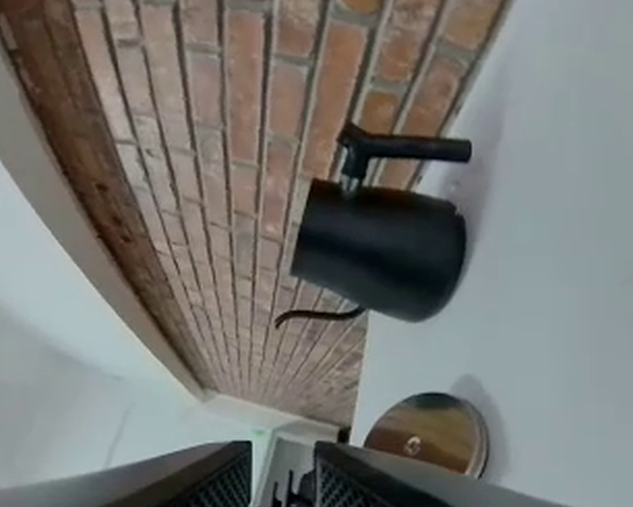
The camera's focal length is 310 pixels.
The spot at (x=9, y=414) has a depth from the camera of 72.3 in.
From the viewpoint of this photo, the spot at (x=325, y=243) is 10.6 in away.
Along the camera's viewing axis, the spot at (x=234, y=406) is 100.7 in out.
The photo places the spot at (x=135, y=253) at a depth of 31.8 in.
The real-world distance between the spot at (x=40, y=63) and the spot at (x=135, y=253) is approximately 21.8 in.
The spot at (x=474, y=292) is at a depth of 9.2 in.
In the comparison between the spot at (x=137, y=301) and the spot at (x=40, y=63), the closer to the camera is the spot at (x=40, y=63).
